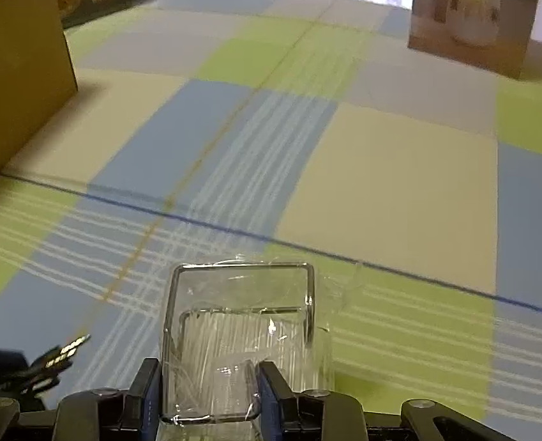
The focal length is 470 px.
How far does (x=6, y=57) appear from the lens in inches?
12.80

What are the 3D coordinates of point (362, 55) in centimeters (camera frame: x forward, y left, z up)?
(48.3, -10.1, 17.5)

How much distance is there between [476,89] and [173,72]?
307 mm

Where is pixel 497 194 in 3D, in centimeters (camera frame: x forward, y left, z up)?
(33.6, -17.4, 2.2)

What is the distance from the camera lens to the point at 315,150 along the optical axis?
1.199 feet

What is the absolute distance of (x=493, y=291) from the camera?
0.894ft

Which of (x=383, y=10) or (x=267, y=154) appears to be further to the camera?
(x=383, y=10)

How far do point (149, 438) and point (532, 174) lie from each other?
1.207ft

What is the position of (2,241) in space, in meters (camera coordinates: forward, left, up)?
(0.298, 0.188, -0.012)

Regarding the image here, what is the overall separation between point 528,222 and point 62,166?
36.1cm

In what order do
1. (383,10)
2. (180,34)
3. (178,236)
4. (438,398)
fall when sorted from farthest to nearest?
(383,10), (180,34), (178,236), (438,398)

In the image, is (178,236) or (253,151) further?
(253,151)

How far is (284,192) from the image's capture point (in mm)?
332

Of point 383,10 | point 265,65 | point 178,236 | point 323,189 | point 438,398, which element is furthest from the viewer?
point 383,10

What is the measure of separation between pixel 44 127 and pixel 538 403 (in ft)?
1.436

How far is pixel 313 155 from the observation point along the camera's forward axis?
0.361 metres

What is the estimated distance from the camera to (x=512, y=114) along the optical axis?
416 millimetres

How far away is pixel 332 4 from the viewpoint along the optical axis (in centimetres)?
59.1

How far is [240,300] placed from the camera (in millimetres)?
148

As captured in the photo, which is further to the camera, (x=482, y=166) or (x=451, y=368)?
(x=482, y=166)

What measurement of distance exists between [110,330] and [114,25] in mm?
449

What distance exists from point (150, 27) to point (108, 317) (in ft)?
1.349

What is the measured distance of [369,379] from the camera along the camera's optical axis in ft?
0.765
